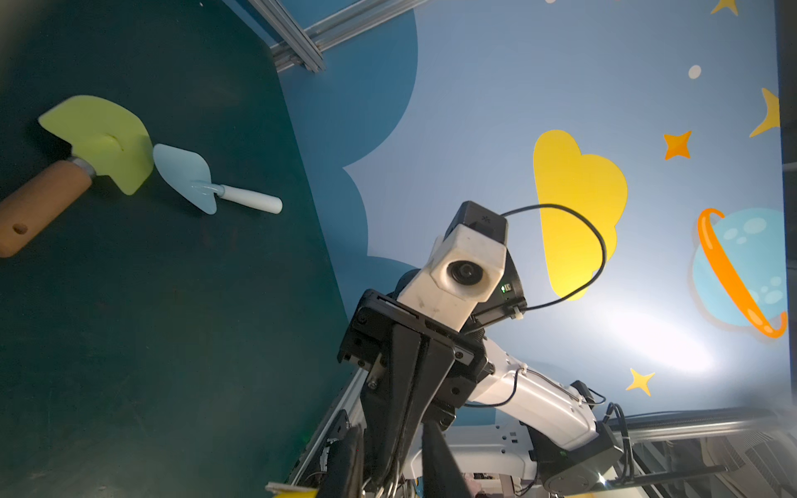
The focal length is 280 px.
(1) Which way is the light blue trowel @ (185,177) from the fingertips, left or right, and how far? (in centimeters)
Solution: 23.5 cm left
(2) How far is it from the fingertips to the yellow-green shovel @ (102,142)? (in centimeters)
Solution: 33.6 cm
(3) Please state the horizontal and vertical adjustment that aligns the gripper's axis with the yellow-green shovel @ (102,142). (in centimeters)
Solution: 25.1 cm left / 7.7 cm up
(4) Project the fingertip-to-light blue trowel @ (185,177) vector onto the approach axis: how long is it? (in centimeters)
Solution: 27.8 cm
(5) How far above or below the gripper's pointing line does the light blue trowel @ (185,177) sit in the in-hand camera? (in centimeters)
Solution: 3.9 cm up
